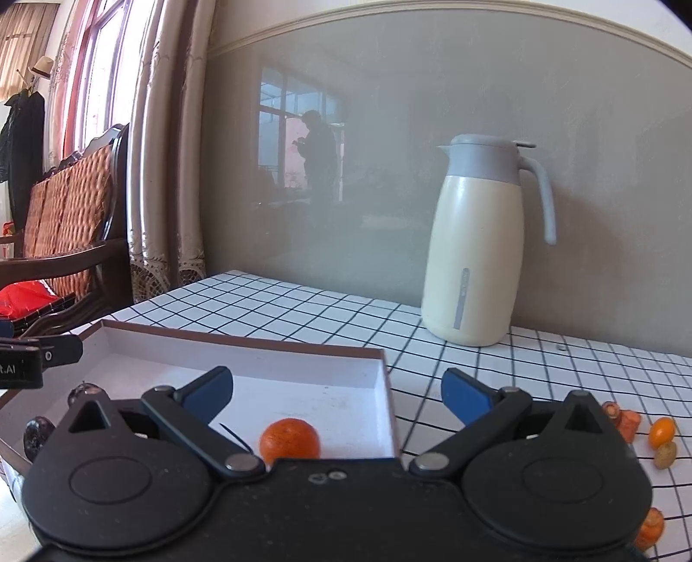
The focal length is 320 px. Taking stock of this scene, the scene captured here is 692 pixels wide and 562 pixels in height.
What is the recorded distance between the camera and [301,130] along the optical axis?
0.567m

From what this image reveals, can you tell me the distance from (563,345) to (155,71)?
0.951m

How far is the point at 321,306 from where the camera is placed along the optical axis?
525mm

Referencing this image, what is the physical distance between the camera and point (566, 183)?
393 millimetres

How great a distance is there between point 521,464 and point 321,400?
0.260 meters

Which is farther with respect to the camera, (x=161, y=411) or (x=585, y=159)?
(x=585, y=159)

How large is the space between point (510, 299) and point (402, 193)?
253 millimetres

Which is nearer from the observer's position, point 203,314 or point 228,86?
point 203,314

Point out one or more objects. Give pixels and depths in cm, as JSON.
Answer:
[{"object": "cream thermos jug", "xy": [475, 246], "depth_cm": 36.6}, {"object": "orange", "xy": [289, 440], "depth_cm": 20.0}]

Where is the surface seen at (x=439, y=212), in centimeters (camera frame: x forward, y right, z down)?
(40.5, 13.2, -10.8)

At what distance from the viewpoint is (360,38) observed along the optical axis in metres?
0.462

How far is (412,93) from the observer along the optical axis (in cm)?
46.1

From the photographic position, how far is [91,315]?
2.210 ft

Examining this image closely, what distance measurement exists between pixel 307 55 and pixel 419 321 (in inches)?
21.77

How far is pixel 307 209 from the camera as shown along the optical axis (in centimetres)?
60.7

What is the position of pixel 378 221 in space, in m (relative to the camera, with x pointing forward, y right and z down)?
(0.552, 0.068, -0.127)

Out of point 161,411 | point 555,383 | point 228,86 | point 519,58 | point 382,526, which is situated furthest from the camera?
point 228,86

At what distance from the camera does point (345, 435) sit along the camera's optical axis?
9.96 inches
